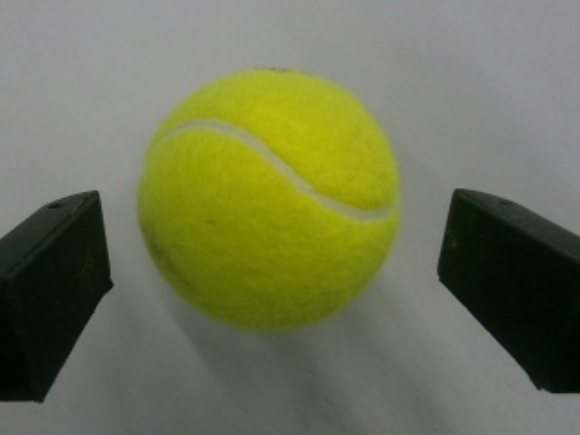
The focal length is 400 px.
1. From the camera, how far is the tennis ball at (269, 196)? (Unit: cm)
It's about 7 centimetres away.
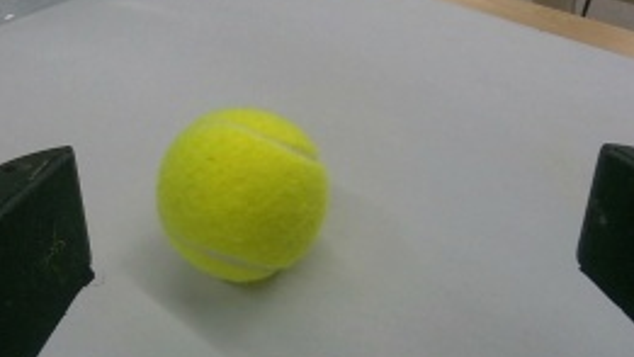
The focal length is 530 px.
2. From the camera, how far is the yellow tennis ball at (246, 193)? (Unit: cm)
It's about 17 centimetres away.
